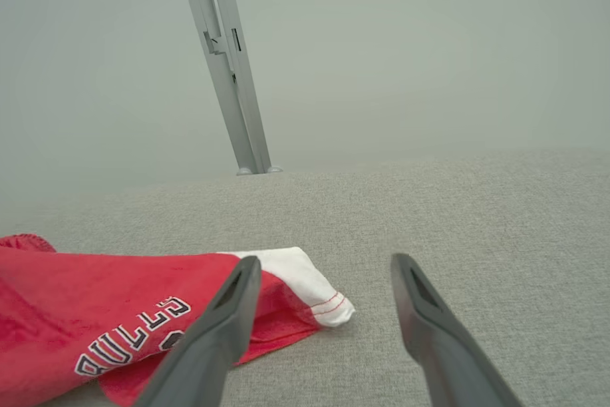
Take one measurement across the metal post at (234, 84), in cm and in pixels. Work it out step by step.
Actual size ≈ 7.7 cm
Edges: (215, 90), (253, 80)
Size in pixels = sqrt((253 - 215)^2 + (90 - 80)^2) = 39 px
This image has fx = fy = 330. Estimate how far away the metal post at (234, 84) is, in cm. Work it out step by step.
Distance from the camera = focal length * actual size / size in pixels = 330 * 7.7 / 39 = 65.2 cm
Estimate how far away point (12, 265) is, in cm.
22.4
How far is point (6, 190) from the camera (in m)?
0.782
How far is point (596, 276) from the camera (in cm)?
21.6
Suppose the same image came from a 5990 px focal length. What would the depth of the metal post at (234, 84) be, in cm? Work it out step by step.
Distance from the camera = focal length * actual size / size in pixels = 5990 * 7.7 / 39 = 1182.6 cm
